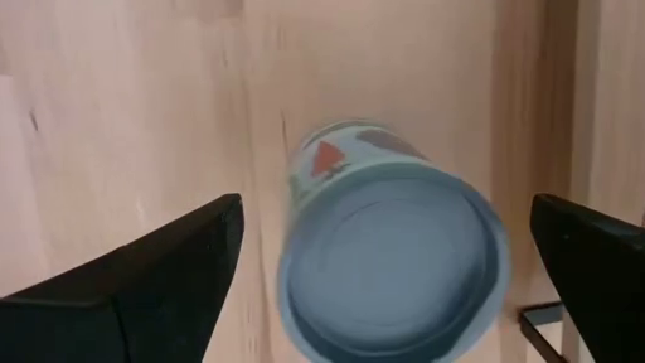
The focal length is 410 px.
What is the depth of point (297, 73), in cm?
17.5
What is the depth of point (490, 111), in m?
0.19
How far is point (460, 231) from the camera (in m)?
0.11
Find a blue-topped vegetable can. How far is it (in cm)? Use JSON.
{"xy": [389, 256], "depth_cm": 10.9}
